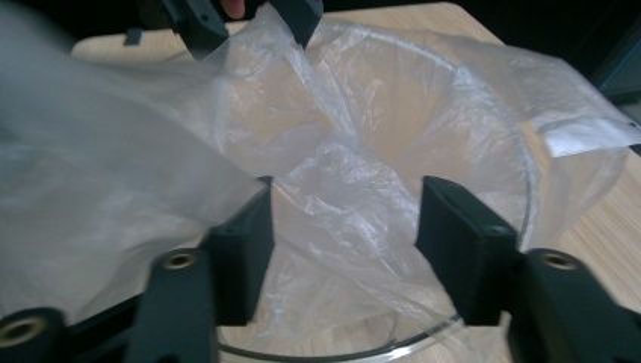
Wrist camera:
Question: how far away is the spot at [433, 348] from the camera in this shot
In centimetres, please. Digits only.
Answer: 22.4

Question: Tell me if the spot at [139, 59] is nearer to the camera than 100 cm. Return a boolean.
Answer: true

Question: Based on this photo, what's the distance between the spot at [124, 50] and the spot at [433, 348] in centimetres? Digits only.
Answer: 50.0

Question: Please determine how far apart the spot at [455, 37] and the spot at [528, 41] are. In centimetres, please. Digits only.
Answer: 101.6

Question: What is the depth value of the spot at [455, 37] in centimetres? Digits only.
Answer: 48.3

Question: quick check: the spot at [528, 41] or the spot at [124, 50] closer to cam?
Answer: spot at [124, 50]

